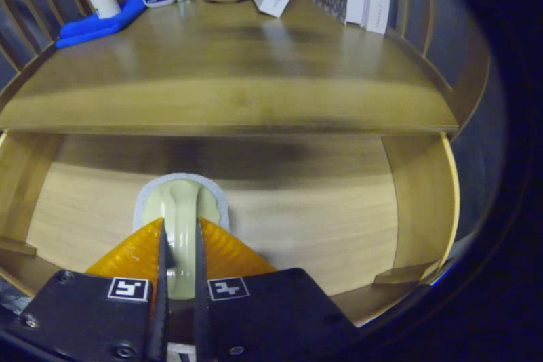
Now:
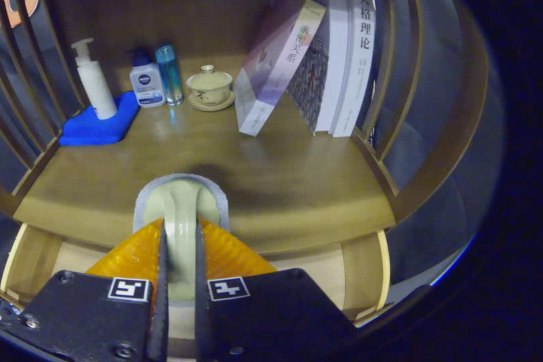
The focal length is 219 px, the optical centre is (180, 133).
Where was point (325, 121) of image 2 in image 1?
[355, 13]
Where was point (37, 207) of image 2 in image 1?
[22, 109]
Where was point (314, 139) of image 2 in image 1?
[345, 29]
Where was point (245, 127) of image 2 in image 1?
[266, 5]
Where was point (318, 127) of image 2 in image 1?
[349, 18]
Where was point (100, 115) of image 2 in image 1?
[101, 15]
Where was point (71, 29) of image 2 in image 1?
out of view
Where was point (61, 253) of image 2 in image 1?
[49, 175]
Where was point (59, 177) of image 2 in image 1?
[50, 75]
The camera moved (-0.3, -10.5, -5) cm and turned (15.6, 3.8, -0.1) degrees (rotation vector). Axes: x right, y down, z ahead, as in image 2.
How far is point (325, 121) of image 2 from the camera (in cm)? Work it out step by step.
Same point in image 1: (355, 13)
Lens distortion: too large to triangulate
Estimated depth ≈ 27.9 cm
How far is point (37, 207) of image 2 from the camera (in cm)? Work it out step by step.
Same point in image 1: (22, 109)
Lens distortion: too large to triangulate
Estimated depth ≈ 25.7 cm
